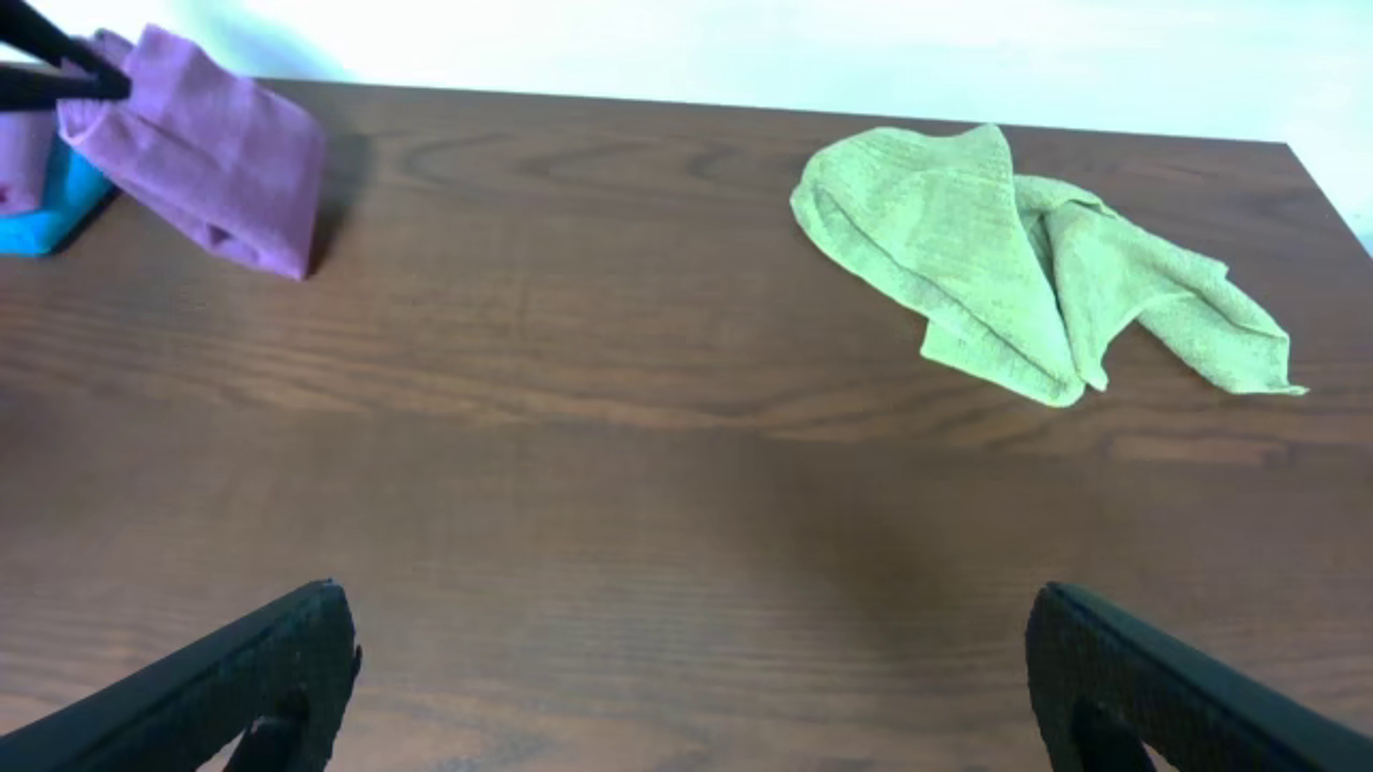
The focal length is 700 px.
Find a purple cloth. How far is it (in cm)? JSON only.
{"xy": [207, 146], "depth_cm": 41.9}
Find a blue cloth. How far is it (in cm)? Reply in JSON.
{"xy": [35, 232], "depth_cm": 48.8}
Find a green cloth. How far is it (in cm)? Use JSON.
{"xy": [994, 247], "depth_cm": 46.8}
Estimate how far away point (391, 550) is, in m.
0.39
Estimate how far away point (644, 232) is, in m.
0.54
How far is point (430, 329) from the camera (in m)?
0.48
